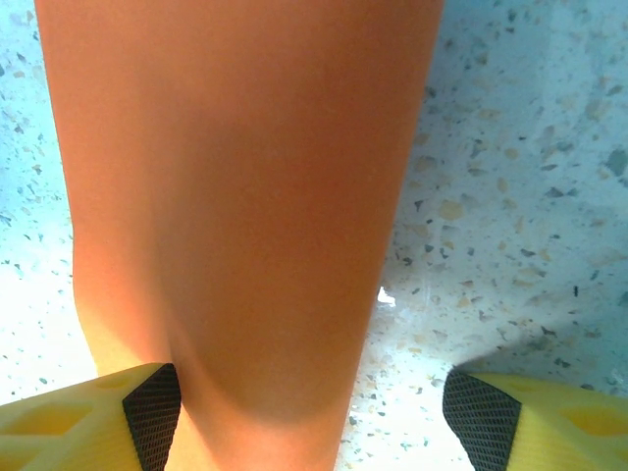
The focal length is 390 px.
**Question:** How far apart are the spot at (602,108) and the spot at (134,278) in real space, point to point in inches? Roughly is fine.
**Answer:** 4in.

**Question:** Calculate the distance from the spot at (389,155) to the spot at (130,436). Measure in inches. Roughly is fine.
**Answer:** 3in.

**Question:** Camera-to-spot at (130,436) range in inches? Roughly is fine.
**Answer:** 3in.

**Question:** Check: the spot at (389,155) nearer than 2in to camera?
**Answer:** No.

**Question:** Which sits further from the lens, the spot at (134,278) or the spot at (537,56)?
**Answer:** The spot at (134,278).

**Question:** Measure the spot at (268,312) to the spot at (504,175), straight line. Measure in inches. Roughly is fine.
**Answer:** 2in.

